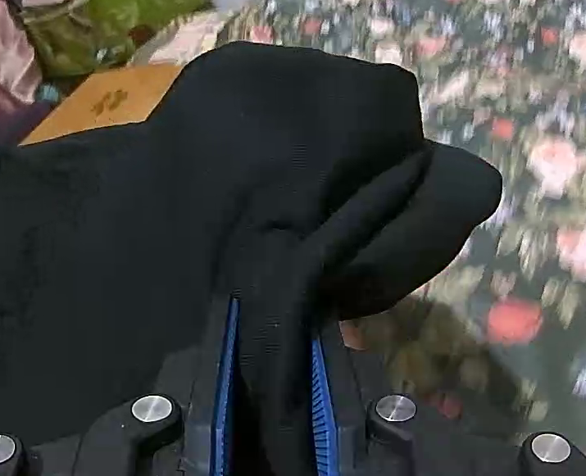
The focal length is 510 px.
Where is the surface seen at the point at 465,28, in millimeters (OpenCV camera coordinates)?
(223, -260, 576)

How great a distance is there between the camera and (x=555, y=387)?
214mm

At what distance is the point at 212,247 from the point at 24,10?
1928 mm

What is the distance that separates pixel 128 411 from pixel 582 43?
57.8cm

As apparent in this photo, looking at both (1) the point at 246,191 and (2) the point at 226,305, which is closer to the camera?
(2) the point at 226,305

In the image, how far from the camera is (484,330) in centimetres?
23.8

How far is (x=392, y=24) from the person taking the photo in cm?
59.9

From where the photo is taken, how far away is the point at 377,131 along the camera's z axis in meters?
0.132

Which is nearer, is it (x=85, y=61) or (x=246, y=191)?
(x=246, y=191)

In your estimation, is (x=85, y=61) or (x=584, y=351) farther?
(x=85, y=61)

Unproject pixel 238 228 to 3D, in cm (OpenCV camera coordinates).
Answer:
(-1.4, -0.3, 13.4)

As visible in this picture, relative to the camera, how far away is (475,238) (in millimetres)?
280

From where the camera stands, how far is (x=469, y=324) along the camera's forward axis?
0.243m

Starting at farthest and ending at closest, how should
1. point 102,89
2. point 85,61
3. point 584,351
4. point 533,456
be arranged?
1. point 85,61
2. point 102,89
3. point 584,351
4. point 533,456

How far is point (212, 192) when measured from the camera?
0.142m

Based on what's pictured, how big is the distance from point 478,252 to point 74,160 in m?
0.219

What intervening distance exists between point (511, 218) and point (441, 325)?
87mm

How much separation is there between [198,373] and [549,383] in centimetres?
19.4

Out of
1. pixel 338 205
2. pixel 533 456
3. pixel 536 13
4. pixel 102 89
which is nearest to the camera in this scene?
pixel 533 456

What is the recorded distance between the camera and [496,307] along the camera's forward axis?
0.245 meters

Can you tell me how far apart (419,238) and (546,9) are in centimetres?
54.6

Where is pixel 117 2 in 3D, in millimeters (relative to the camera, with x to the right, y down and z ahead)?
(-543, -726, 1383)

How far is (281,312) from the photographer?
0.360 feet
